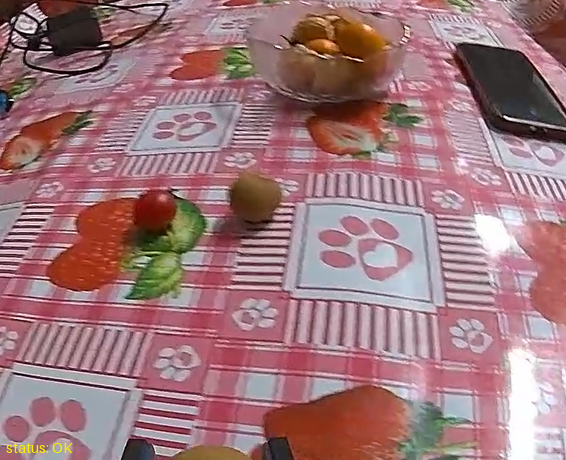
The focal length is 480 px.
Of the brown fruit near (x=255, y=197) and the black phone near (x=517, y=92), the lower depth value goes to the brown fruit.
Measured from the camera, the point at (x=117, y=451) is 16 cm away.
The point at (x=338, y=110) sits 34 cm from the camera.
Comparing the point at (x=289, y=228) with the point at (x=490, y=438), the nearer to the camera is the point at (x=490, y=438).
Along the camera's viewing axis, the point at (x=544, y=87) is 36 cm out.
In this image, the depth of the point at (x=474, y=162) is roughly 29 cm.
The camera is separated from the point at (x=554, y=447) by 15 cm.
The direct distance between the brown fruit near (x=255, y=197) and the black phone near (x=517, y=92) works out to 25 cm.
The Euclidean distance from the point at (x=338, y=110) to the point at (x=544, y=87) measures 19 cm.
